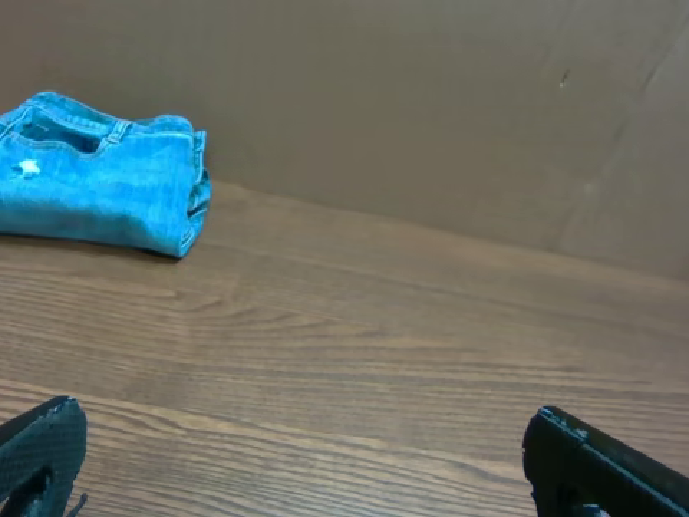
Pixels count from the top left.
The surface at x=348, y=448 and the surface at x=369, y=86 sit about 40cm from each other.
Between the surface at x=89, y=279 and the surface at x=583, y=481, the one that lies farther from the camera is the surface at x=89, y=279.
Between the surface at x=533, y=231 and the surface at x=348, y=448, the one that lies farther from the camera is the surface at x=533, y=231.
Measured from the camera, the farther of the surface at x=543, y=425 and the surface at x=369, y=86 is the surface at x=369, y=86.
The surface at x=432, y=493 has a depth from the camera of 29cm.
